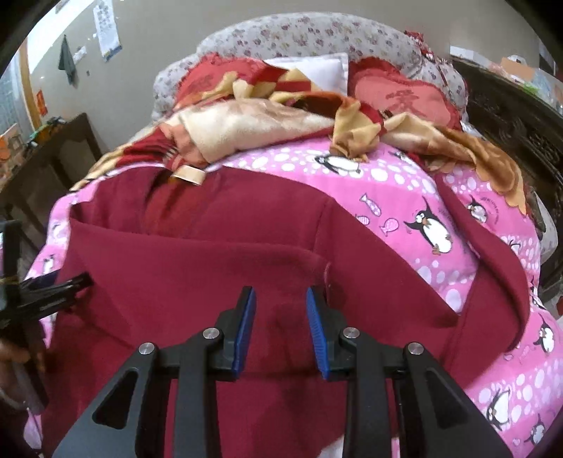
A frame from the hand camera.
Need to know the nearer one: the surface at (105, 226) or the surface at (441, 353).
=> The surface at (441, 353).
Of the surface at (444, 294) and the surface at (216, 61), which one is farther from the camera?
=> The surface at (216, 61).
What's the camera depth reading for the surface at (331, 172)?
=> 21.0 cm.
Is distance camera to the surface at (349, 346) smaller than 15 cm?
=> Yes.
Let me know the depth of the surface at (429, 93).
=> 46.7 cm.
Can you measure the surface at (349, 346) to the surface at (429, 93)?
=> 79.2 cm.
